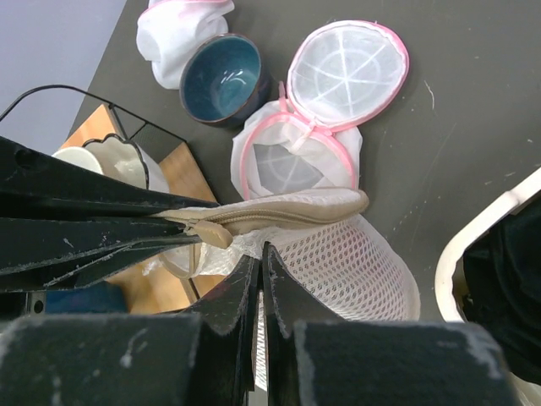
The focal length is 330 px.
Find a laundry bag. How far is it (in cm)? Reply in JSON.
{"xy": [299, 143], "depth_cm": 45.7}
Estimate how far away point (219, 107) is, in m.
0.54
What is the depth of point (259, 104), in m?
0.47
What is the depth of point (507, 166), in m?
0.37
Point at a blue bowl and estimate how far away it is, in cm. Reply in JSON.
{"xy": [224, 82], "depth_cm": 53.8}
